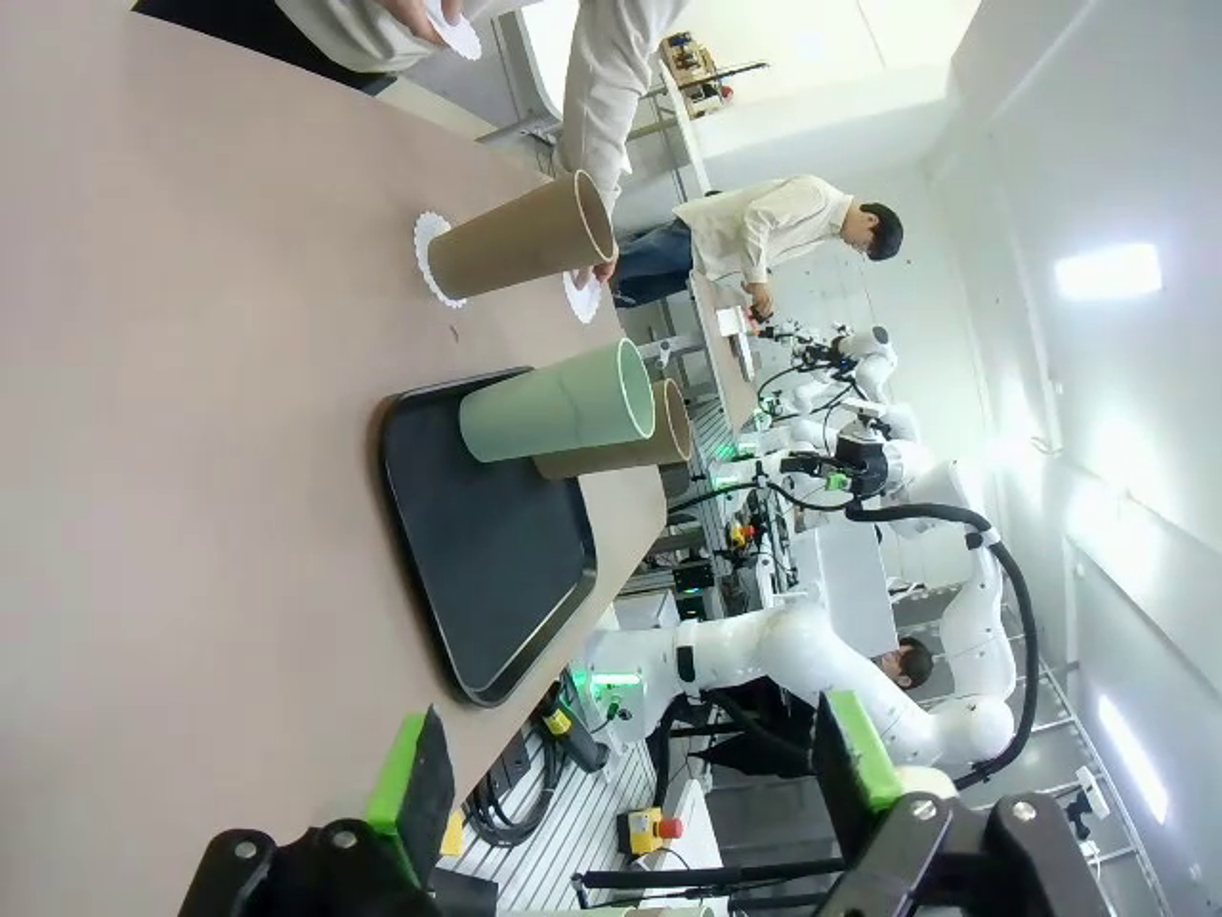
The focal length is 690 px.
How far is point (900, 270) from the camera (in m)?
4.889
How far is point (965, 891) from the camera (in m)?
0.079
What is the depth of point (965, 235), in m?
4.351
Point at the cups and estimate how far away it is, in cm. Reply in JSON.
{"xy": [518, 237], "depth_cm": 57.1}
